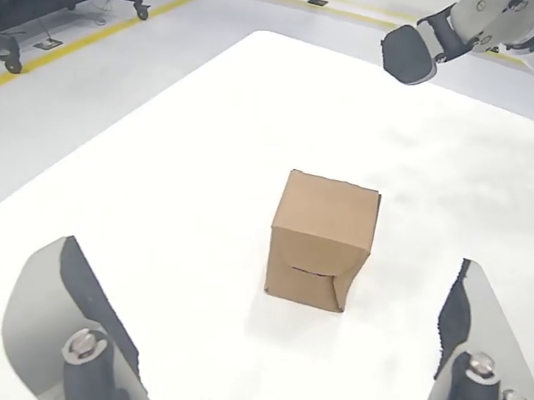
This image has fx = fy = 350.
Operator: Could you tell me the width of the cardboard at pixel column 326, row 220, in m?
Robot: It measures about 0.075m.
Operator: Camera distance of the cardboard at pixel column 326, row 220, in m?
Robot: 0.271m, roughly.
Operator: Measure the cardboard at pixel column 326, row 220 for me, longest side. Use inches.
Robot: Maybe 4.4in.
